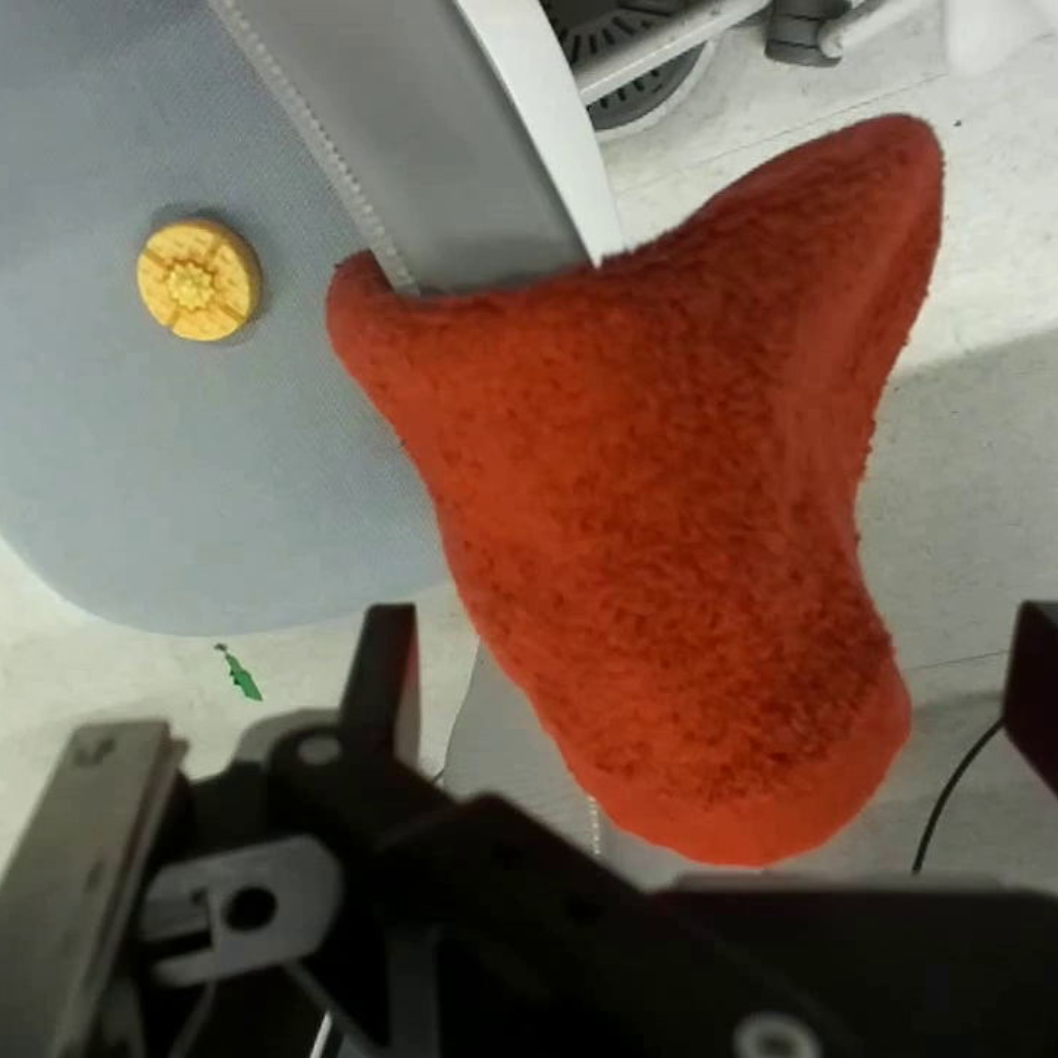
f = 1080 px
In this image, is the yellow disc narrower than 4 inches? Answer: yes
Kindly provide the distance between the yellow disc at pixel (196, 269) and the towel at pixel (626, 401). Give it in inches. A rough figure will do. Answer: 22 inches
